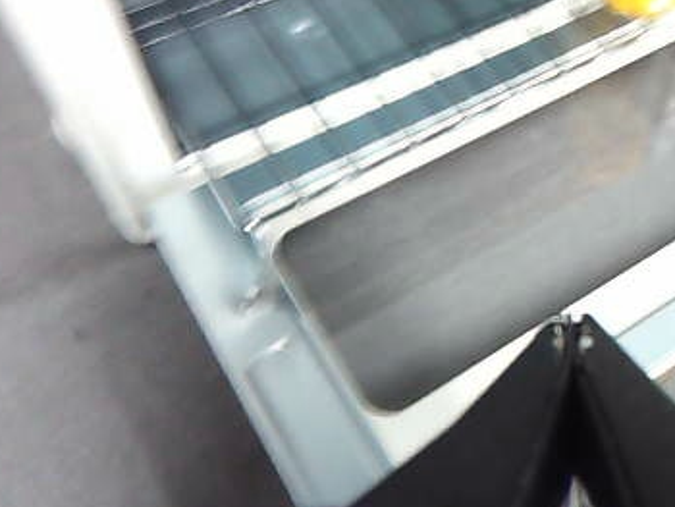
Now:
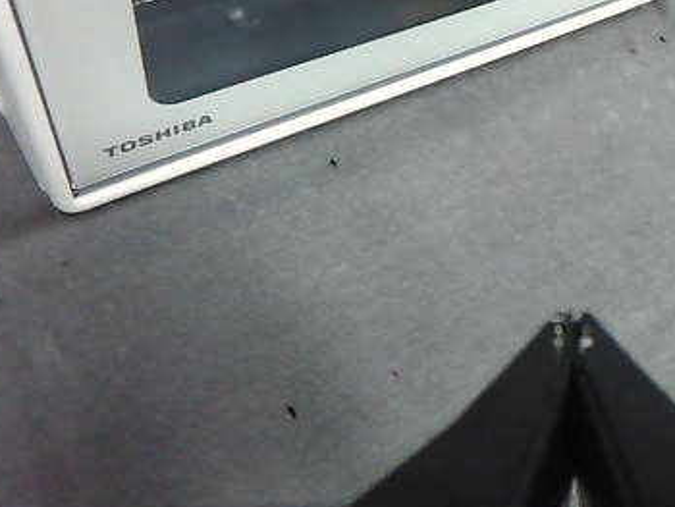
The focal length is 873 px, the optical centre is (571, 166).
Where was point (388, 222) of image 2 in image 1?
[464, 230]
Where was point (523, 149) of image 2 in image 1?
[600, 143]
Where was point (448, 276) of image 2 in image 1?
[528, 282]
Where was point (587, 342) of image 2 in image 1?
on the gripper
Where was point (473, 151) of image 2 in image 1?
[548, 149]
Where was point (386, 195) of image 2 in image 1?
[460, 202]
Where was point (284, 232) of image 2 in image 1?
[359, 247]
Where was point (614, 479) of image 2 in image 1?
on the gripper
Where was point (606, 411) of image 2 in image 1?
on the gripper
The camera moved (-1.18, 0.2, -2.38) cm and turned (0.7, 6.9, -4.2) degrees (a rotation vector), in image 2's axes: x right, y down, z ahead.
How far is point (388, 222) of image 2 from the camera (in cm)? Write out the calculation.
In image 1: (464, 230)
Lens distortion: small
Without the rotation = (464, 230) rotated by (-0.7, -6.9, 4.2) degrees = (350, 230)
Disparity in x = 350 − 388 = -38 px
Pixels from centre = 350 − 571 = -221 px
Depth = (focal length × move right − pixels from centre × move ahead) / disparity = (873 × (-1.18) − (-221) × (-2.38)) / (-38) = (-1030.14 − 525.98) / (-38) = -1556.12 / (-38) = 41.0 cm
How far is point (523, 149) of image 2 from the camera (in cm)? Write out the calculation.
In image 1: (600, 143)
Lens distortion: small
Without the rotation = (600, 143) rotated by (-0.7, -6.9, 4.2) degrees = (496, 152)
Disparity in x = 496 − 523 = -27 px
Pixels from centre = 496 − 571 = -75 px
Depth = (focal length × move right − pixels from centre × move ahead) / disparity = (873 × (-1.18) − (-75) × (-2.38)) / (-27) = (-1030.14 − 178.5) / (-27) = -1208.64 / (-27) = 44.8 cm
